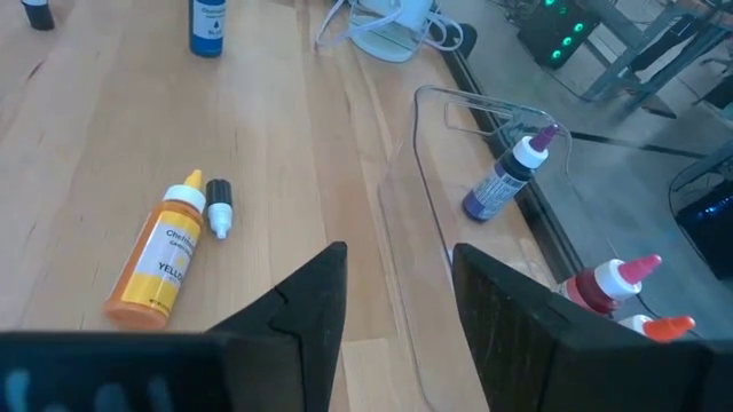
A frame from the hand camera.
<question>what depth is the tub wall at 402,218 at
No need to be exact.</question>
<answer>365 millimetres</answer>
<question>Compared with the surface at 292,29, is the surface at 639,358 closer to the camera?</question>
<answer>Yes</answer>
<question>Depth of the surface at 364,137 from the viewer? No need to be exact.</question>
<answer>416 millimetres</answer>
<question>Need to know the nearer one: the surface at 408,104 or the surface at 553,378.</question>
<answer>The surface at 553,378</answer>
